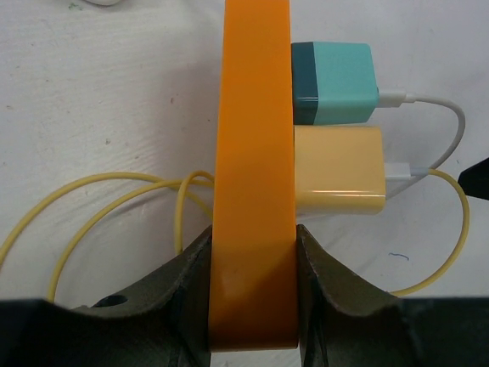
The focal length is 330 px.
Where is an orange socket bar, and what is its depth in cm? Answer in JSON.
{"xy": [253, 298], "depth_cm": 11.4}
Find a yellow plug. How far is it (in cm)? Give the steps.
Pixel: (338, 160)
Edges: (340, 127), (340, 212)
Size in the image = 212 - 127 = 85 px
True size ≈ 4.1 cm
Depth = focal length * true size / size in the image = 330 * 4.1 / 85 = 15.9 cm
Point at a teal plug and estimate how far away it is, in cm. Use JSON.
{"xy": [334, 86], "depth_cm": 16.9}
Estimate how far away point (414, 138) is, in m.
0.307
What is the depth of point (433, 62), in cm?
35.0
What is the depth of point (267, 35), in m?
0.149
